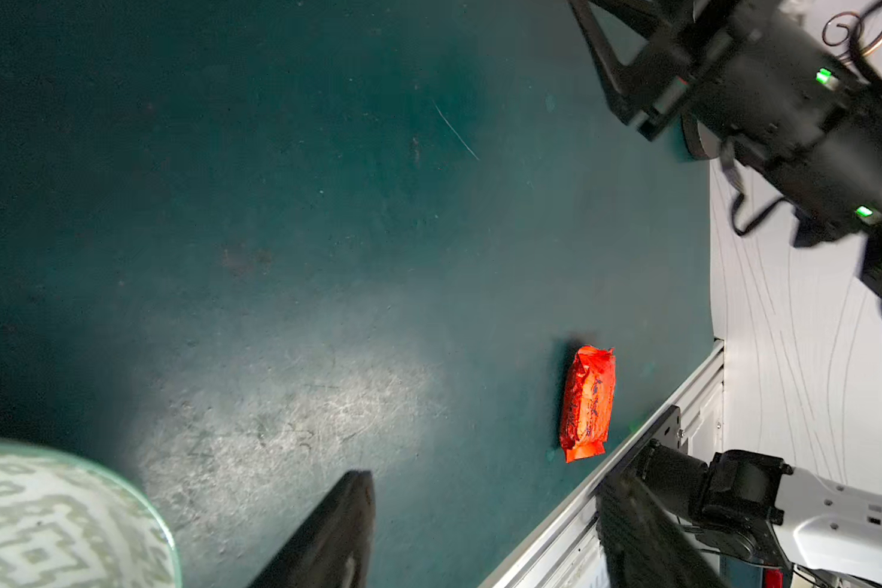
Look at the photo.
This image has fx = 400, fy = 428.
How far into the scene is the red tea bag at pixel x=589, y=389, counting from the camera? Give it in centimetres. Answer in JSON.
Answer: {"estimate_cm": 34.3}
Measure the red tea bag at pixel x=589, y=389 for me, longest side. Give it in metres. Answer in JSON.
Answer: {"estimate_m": 0.093}
